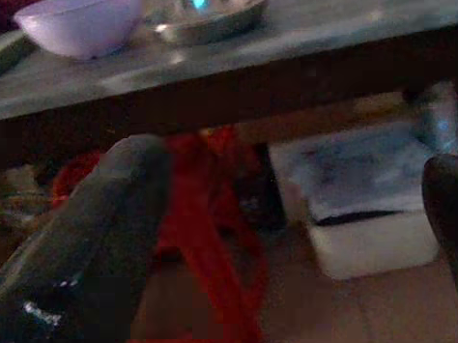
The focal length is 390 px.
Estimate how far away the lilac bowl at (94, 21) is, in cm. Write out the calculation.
Actual span ≈ 13.0 cm
Opposite edges: (31, 39), (141, 9)
Apparent span = √((141 − 31)² + (39 − 9)²) = 114 px
Distance from the camera = focal length × actual span / apparent span = 390 × 13.0 / 114 = 44.5 cm
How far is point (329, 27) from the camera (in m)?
0.429
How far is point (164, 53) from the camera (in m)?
0.446
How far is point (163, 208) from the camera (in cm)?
9.6
